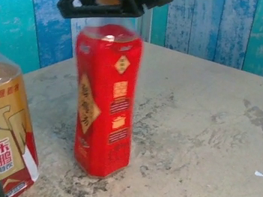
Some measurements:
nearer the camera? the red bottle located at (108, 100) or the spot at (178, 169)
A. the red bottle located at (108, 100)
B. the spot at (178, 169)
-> A. the red bottle located at (108, 100)
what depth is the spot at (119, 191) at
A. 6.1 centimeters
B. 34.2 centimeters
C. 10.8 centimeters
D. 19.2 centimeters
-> B. 34.2 centimeters
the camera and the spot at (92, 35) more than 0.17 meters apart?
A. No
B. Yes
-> B. Yes
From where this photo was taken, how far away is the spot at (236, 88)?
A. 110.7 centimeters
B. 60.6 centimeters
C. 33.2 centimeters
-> B. 60.6 centimeters
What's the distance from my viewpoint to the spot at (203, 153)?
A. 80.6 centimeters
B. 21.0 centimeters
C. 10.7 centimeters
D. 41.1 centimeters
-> D. 41.1 centimeters
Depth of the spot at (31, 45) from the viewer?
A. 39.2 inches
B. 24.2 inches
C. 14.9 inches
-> B. 24.2 inches
